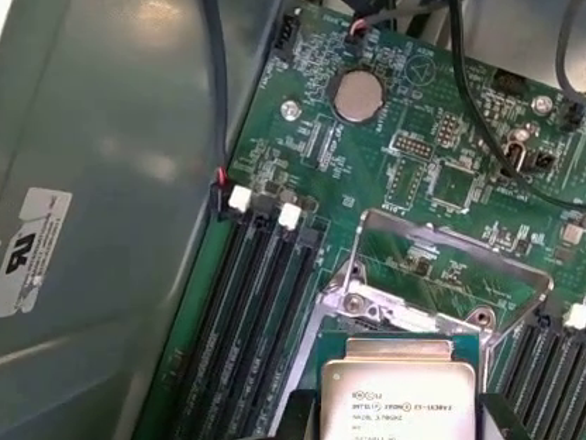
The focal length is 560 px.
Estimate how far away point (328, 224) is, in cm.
22.8
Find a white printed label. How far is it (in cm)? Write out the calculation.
Location: (27, 253)
Edge pixels: (6, 316), (49, 191)
Size in pixels = √((49 − 6)² + (316 − 191)²) = 132 px
Real size ≈ 3.0 cm
Distance = focal length × real size / size in pixels = 560 × 3.0 / 132 = 12.7 cm
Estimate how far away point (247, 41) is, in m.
0.205
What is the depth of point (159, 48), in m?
0.145
